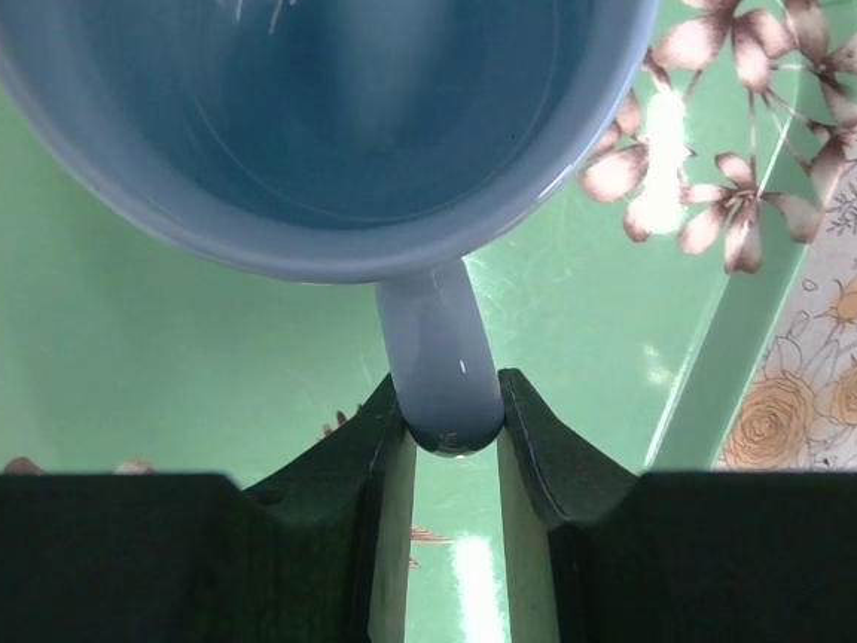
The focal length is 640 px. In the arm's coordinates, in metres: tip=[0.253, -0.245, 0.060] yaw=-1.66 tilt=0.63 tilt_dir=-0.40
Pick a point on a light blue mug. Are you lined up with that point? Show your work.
Light blue mug: at (322, 96)
Where the gripper would land if lowered straight down: (430, 313)
Offset right in the picture ≈ -0.028 m
Offset up in the picture ≈ 0.062 m
Picture right, in the arm's axes = (cos(yaw), sin(yaw)) = (cos(-1.66), sin(-1.66)) = (-0.089, -0.996)
Picture up, in the arm's axes = (-sin(yaw), cos(yaw)) = (0.996, -0.089)
Move = offset right × picture right + offset up × picture up = -0.028 × (-0.089, -0.996) + 0.062 × (0.996, -0.089) = (0.064, 0.022) m
Goal = tip + move = (0.253, -0.245) + (0.064, 0.022) = (0.317, -0.223) m
Length of the move = √(0.064² + 0.022²) = 0.068 m
Lined up (within 0.02 m)? 0.068 ≥ 0.02, so no
